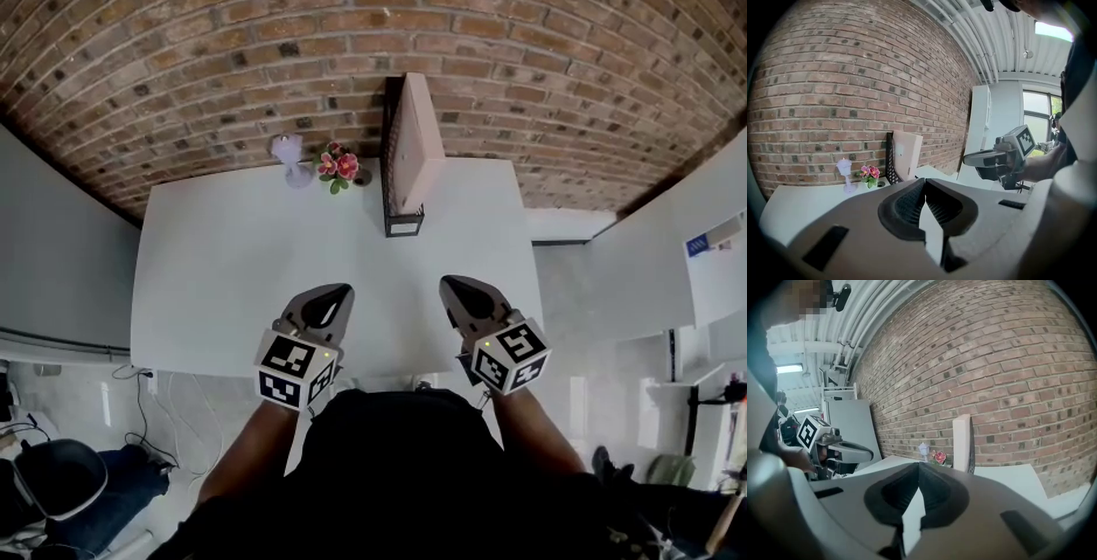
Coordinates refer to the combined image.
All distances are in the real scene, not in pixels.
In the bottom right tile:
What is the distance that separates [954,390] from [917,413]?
31.4cm

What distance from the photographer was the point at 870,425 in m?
1.004

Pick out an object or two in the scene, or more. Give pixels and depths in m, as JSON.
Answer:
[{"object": "folder", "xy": [962, 438], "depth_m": 0.253}]

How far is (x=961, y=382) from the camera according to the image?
44.4 centimetres

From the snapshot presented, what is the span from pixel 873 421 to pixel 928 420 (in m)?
0.899

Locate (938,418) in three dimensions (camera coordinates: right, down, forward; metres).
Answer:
(0.106, -0.011, 0.565)

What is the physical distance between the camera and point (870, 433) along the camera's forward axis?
3.248 ft

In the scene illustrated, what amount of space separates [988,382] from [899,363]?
0.715m

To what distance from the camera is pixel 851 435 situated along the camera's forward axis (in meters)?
0.817

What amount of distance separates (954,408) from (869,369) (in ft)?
4.180

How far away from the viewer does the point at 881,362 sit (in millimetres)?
841

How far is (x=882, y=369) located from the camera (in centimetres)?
84.6

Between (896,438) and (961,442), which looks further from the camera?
(896,438)

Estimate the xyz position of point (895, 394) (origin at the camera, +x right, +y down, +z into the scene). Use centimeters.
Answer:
(-24.5, -24.2, 77.1)

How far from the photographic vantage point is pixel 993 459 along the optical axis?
0.389m

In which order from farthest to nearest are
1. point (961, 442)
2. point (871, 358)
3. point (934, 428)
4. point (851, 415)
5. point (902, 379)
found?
point (871, 358)
point (851, 415)
point (902, 379)
point (934, 428)
point (961, 442)

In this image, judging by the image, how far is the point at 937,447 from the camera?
600 mm

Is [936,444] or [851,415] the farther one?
[851,415]
